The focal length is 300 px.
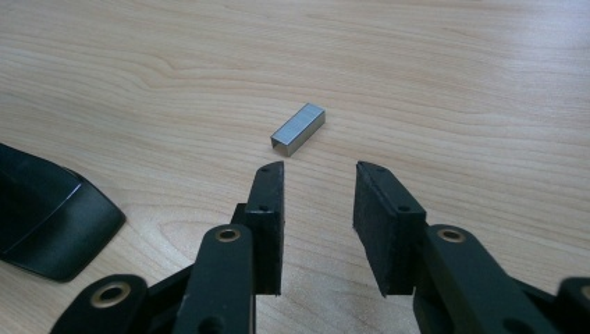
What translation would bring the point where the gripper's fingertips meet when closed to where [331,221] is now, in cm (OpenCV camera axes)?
(0.9, 1.9, 2.9)

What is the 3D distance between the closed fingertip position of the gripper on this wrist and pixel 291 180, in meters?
0.048

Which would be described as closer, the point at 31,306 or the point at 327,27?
the point at 31,306

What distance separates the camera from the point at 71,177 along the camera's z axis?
0.156 m

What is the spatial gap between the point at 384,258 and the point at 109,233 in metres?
0.134

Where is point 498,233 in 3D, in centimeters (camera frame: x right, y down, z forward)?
(8.9, 2.9, 13.1)

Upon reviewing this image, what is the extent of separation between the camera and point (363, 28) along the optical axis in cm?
25.0

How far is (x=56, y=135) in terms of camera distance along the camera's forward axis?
203mm

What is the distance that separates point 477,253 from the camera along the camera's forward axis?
61 mm

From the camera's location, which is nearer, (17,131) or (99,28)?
(17,131)

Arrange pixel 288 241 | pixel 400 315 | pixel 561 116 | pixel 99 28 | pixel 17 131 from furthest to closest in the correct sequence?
pixel 99 28
pixel 17 131
pixel 561 116
pixel 288 241
pixel 400 315

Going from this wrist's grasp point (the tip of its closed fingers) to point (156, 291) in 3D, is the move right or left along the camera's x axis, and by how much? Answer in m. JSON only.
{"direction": "left", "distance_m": 0.037}

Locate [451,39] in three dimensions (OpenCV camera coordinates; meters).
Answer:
(0.119, -0.096, 0.227)

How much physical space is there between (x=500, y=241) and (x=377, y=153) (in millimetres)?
68

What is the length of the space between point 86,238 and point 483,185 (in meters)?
0.191

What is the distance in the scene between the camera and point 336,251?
5.23 inches

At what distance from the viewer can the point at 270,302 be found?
0.122 meters

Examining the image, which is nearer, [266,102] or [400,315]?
[400,315]

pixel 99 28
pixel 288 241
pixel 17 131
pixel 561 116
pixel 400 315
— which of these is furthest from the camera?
pixel 99 28

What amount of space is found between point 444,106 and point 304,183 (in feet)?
0.331

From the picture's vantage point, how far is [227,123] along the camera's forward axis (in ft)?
0.632

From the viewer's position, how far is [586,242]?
0.125 metres

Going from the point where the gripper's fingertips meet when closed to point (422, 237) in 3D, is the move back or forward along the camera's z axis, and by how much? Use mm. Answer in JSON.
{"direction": "back", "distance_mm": 40}

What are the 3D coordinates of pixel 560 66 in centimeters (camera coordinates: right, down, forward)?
(17.3, -6.6, 19.6)

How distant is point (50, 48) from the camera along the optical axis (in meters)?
0.285

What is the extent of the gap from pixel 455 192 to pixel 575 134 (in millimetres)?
79

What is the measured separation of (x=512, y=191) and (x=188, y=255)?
0.155 metres
